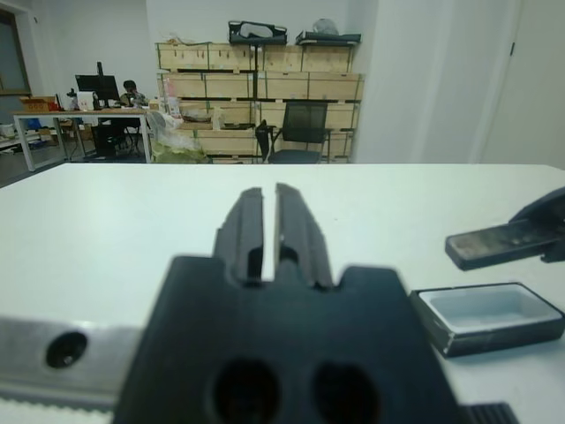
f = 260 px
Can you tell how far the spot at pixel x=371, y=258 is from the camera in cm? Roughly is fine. roughly 29 cm
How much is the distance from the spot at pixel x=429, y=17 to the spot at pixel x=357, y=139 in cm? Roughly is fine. roughly 104 cm
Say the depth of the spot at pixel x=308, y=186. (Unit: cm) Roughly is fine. roughly 53 cm
